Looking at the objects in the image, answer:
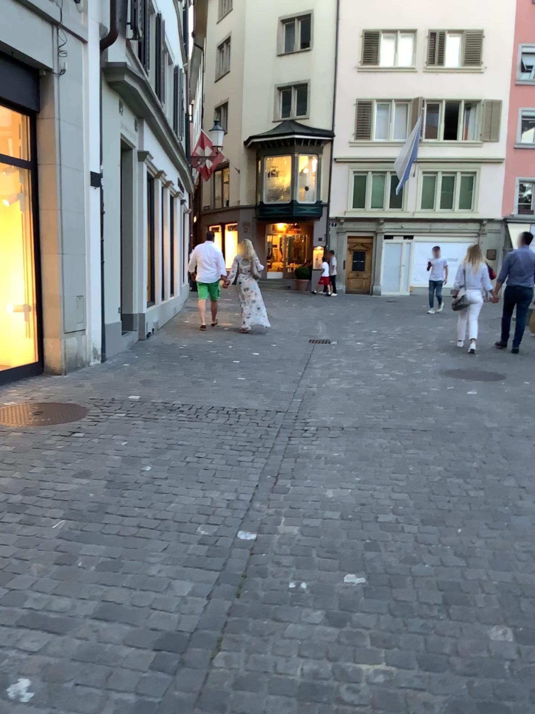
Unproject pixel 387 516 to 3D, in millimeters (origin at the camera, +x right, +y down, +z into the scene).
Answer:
(636, 876, 3096)

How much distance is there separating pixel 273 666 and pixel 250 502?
136 centimetres

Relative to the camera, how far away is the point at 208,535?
2.88 metres

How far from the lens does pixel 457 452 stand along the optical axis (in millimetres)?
4117

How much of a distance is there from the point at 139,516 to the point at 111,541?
29 centimetres

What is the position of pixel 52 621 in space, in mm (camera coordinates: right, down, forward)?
(-782, 999, 2160)

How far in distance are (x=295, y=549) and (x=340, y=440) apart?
1662 millimetres

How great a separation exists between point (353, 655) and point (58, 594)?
1169 mm

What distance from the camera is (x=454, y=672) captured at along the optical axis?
6.31 feet

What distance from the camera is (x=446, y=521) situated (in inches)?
119

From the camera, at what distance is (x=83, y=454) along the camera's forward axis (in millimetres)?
3914

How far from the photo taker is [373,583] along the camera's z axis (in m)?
2.44

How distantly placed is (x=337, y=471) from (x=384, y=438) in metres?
0.81

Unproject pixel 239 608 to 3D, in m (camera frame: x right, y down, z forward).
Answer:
(-0.10, 1.00, 2.29)

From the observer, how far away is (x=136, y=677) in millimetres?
1893

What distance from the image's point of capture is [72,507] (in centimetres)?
310

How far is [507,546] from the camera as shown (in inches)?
108
